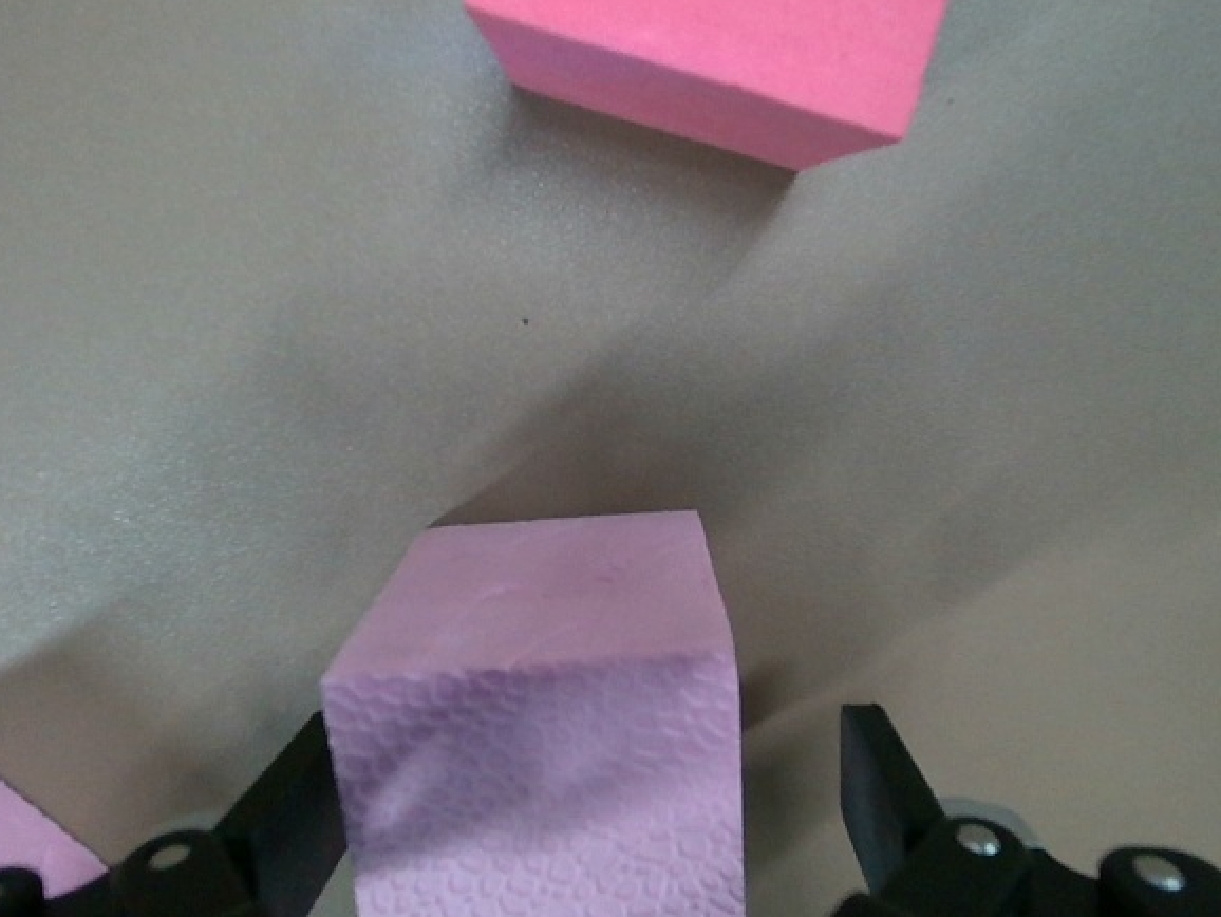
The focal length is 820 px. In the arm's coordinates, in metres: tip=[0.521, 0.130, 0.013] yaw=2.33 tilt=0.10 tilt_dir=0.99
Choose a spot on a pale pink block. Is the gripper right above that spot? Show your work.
Pale pink block: at (13, 837)
Going straight down, the gripper lands at: (601, 717)
Offset right in the image: about -0.131 m
Offset up in the image: about -0.035 m
Image right, in the arm's axes = (cos(yaw), sin(yaw)) = (cos(2.33), sin(2.33)) = (-0.688, 0.725)
Image up, in the arm's axes = (-sin(yaw), cos(yaw)) = (-0.725, -0.688)
Move = offset right * image right + offset up * image up = -0.131 * (-0.688, 0.725) + (-0.035) * (-0.725, -0.688) = (0.116, -0.071) m
Goal = tip + move = (0.521, 0.130) + (0.116, -0.071) = (0.637, 0.059) m
Distance to move = sqrt(0.116^2 + (-0.071)^2) = 0.136 m
Lined up (within 0.02 m)? 0.136 >= 0.02, so no
